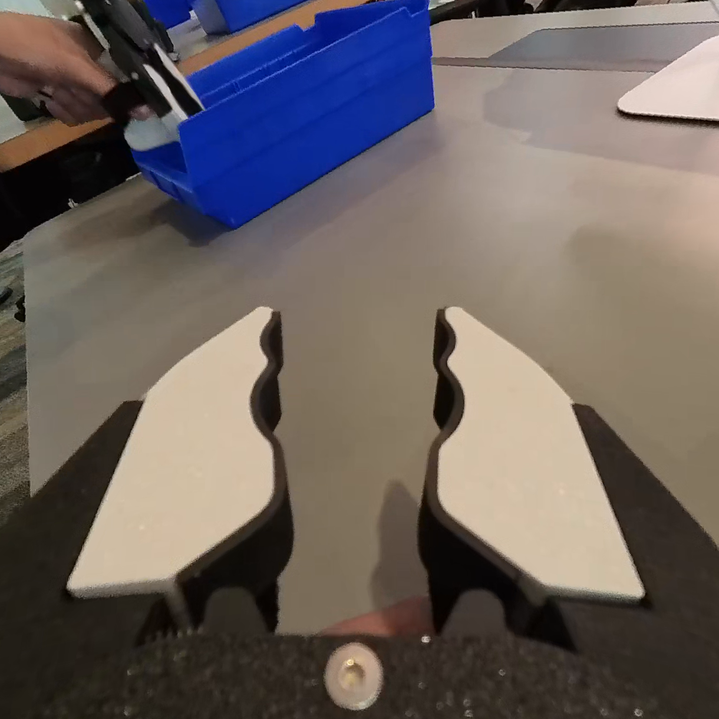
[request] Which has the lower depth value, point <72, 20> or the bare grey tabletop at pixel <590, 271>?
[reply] the bare grey tabletop at pixel <590, 271>
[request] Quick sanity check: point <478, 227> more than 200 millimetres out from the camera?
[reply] yes
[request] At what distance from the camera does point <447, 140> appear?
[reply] 446 millimetres
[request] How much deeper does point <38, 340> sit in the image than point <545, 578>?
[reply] 341 millimetres
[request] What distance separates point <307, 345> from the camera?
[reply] 291 millimetres
